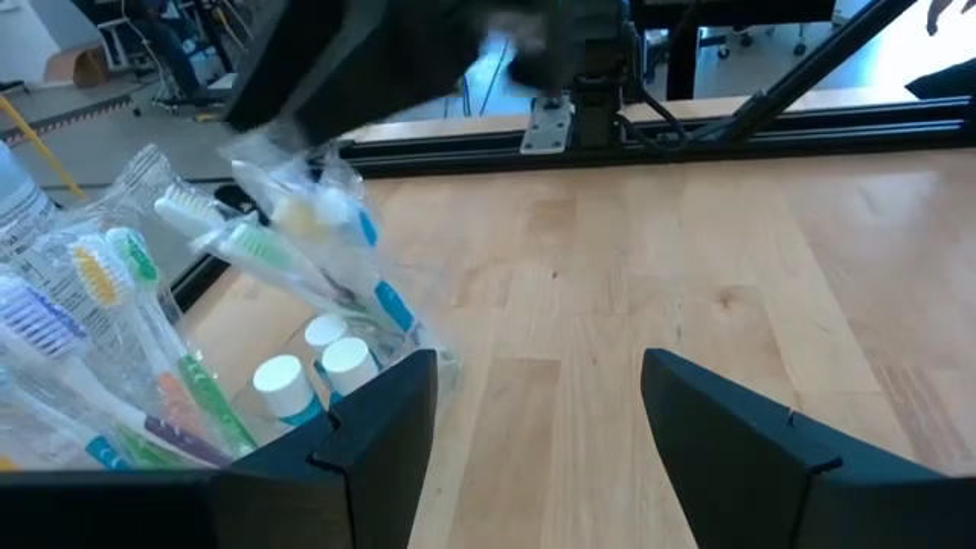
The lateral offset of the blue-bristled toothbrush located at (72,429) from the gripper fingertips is 167 millimeters left.
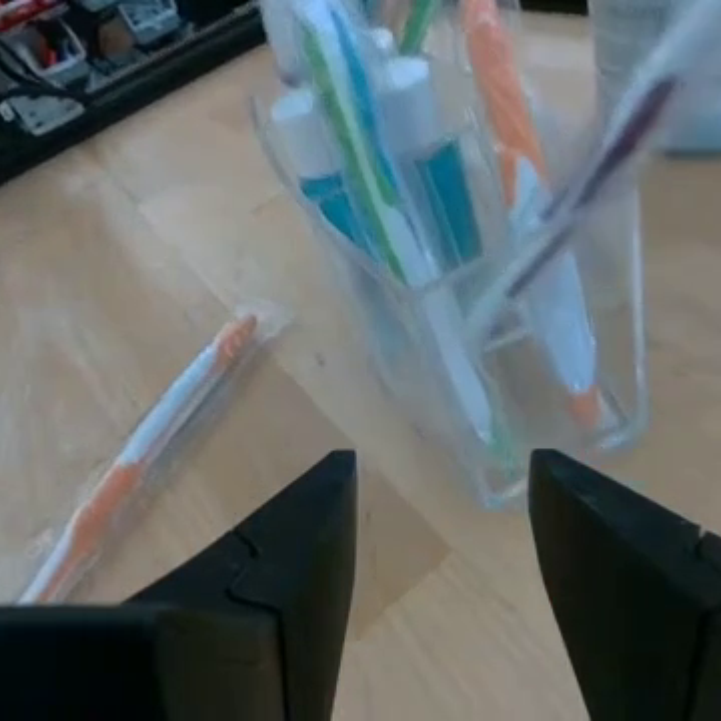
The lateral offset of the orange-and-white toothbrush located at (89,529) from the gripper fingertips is 106 millimeters left.
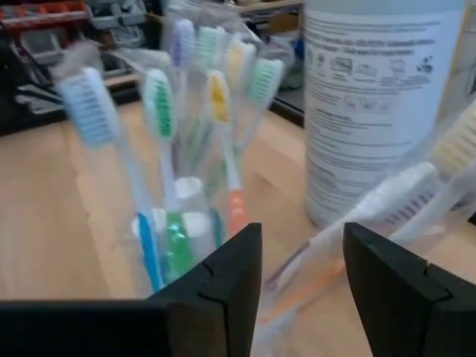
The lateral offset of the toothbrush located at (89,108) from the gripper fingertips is 84 millimeters left.
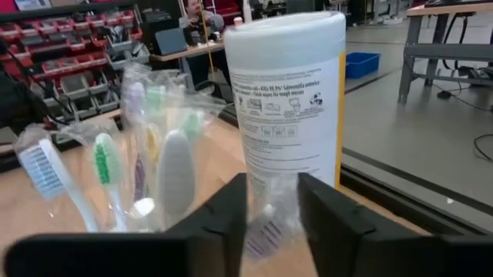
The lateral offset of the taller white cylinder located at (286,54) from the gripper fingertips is 18 millimeters right.
